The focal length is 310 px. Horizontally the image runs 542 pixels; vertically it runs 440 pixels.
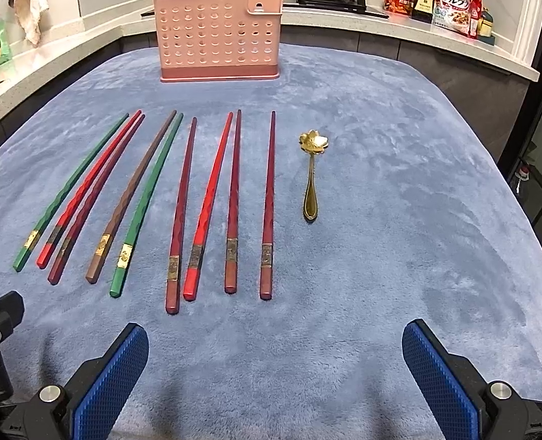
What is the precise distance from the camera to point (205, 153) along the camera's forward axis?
0.292 metres

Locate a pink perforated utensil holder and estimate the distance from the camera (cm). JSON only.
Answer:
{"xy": [219, 35], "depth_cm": 38.8}

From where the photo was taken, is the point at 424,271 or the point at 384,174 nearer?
the point at 424,271

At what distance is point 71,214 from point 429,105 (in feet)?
1.557

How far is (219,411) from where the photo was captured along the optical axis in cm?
13.7

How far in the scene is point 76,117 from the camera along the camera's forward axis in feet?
1.201

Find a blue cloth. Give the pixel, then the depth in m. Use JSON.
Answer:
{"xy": [402, 213], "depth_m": 0.244}

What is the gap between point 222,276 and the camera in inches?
7.78

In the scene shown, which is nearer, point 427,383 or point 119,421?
point 427,383

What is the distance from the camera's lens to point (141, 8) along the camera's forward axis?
100.7 centimetres

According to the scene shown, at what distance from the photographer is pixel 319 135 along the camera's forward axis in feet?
1.023

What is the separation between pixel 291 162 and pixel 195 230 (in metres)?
0.112

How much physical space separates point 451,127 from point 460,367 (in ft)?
1.282

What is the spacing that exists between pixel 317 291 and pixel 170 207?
0.130m

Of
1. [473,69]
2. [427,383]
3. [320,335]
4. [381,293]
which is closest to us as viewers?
[427,383]

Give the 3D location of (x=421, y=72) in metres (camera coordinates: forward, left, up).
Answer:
(0.786, -0.444, 0.447)

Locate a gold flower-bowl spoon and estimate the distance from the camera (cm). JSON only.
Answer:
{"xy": [311, 172], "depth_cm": 27.5}

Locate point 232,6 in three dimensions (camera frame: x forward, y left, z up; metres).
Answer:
(0.357, 0.054, 0.294)

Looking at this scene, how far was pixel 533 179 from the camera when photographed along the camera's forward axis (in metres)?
0.983

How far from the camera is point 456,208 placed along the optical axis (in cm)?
25.2
